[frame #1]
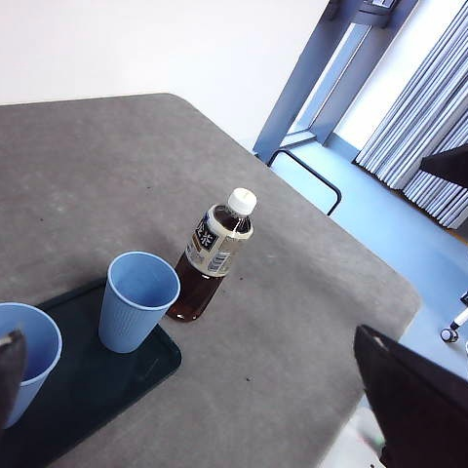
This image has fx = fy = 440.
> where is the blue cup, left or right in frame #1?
left
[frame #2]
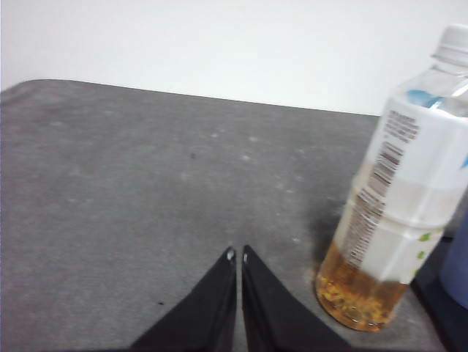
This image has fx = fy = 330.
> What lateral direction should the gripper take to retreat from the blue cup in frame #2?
left
